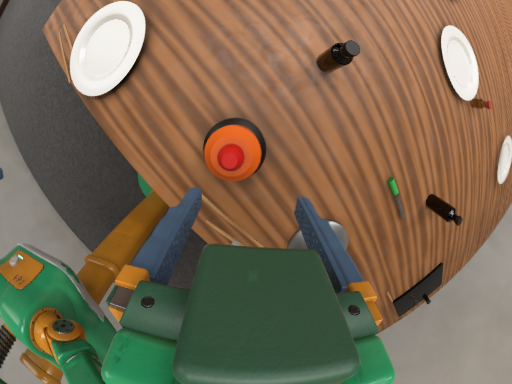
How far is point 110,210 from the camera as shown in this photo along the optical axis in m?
1.321

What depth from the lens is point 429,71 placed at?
33.0 centimetres

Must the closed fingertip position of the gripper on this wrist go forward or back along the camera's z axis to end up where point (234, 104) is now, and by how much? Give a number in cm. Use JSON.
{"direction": "forward", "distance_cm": 21.5}

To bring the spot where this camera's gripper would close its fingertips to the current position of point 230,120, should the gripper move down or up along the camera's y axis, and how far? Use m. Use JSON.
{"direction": "up", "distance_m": 0.141}

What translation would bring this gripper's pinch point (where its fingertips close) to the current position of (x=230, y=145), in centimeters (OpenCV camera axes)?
(-3.4, -8.0, 13.4)

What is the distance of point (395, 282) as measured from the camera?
0.637 m

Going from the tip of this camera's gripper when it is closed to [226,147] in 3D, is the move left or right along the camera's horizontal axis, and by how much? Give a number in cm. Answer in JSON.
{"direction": "left", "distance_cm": 4.0}

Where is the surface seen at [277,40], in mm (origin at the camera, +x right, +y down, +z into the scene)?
(45, -316, 329)

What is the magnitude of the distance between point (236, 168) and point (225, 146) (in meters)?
0.039

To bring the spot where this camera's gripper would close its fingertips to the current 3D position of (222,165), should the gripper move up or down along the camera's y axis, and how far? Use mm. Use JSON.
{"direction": "up", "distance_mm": 49}

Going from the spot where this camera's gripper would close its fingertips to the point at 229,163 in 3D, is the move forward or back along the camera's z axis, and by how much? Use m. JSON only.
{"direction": "forward", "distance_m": 0.129}

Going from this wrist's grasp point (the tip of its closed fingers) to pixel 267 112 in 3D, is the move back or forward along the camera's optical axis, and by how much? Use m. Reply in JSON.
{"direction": "forward", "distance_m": 0.223}

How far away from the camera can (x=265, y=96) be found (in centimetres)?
37.8

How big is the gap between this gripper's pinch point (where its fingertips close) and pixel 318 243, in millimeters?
75

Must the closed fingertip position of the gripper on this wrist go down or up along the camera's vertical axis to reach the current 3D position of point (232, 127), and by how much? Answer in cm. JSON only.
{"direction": "up", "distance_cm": 11.6}

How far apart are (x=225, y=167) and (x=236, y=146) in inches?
1.48

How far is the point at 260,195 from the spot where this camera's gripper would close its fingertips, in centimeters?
29.7

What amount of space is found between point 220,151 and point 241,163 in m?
0.038

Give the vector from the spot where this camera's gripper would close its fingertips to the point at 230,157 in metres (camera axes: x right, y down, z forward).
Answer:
(-0.032, -0.060, 0.125)

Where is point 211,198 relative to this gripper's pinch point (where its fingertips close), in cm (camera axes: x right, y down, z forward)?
(-10.0, 0.7, 29.6)
